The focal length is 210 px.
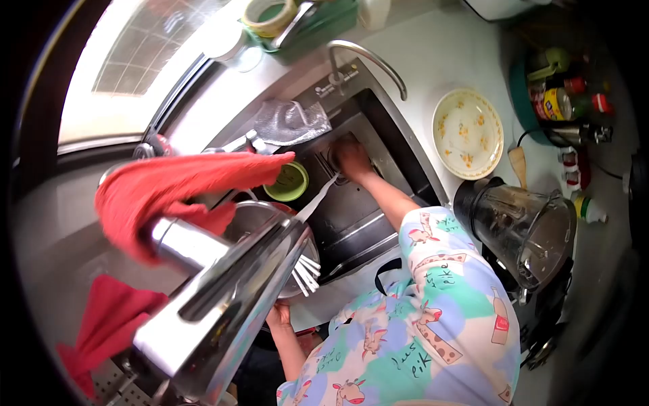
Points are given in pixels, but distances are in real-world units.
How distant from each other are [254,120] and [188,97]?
0.191 meters

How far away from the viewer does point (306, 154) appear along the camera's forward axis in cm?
67.5

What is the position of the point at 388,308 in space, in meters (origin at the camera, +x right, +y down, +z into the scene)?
(0.094, 0.168, 0.290)

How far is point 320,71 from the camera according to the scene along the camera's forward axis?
405mm

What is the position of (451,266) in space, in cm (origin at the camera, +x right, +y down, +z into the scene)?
(14.1, 7.4, 20.4)

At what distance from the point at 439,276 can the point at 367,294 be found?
1.071 ft

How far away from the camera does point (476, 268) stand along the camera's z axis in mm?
181

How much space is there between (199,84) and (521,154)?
83.4 cm

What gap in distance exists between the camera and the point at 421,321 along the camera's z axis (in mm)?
184

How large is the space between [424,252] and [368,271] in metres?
0.268

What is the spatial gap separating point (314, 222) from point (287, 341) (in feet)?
1.451

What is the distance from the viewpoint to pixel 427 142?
41.4 centimetres

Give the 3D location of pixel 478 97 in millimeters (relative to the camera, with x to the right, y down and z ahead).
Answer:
(345, -242, 345)

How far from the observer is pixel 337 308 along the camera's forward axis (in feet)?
1.804

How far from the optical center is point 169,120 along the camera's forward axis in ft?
1.275

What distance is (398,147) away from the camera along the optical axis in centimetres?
59.7

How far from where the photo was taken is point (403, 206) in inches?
14.89

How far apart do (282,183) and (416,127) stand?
1.318 ft
